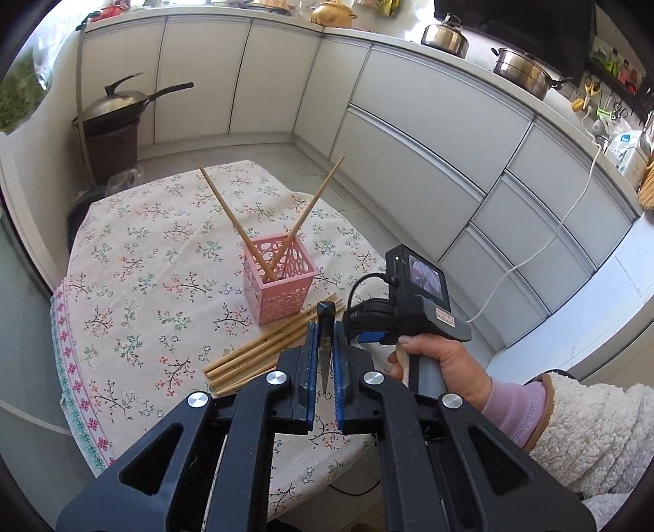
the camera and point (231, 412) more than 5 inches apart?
no
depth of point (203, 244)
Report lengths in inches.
15.7 inches
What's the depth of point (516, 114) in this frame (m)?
0.474 metres
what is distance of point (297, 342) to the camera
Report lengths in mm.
340 millimetres
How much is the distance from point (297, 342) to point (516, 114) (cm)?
82.3 centimetres
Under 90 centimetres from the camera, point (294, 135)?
no
